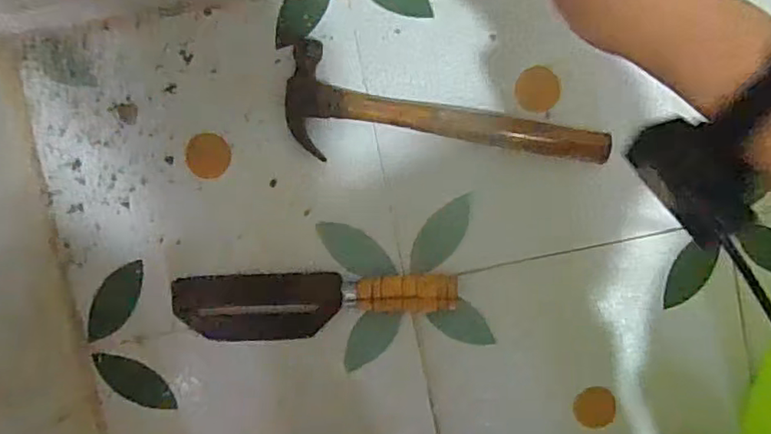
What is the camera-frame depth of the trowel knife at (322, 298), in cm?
53.7
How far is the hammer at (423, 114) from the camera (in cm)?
52.7
